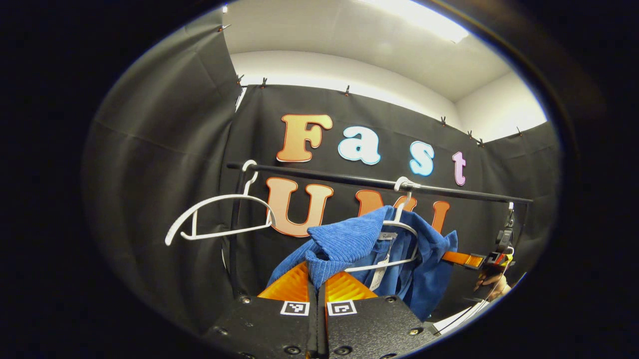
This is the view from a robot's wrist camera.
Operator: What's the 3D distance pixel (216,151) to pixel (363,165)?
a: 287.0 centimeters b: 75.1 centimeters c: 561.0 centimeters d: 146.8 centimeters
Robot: b: 75.1 centimeters
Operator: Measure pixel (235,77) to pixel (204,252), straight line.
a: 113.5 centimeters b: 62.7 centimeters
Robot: a: 113.5 centimeters
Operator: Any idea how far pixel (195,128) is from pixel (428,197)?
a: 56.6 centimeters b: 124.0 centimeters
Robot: b: 124.0 centimeters
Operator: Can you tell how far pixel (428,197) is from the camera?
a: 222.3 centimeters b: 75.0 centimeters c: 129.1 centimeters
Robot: b: 75.0 centimeters
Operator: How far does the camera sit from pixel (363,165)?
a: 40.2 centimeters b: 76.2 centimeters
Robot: b: 76.2 centimeters
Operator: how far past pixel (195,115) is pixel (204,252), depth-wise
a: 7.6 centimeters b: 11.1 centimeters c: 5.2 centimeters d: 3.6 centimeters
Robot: b: 11.1 centimeters
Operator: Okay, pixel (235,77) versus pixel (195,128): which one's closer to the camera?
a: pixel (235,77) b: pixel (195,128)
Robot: b: pixel (195,128)
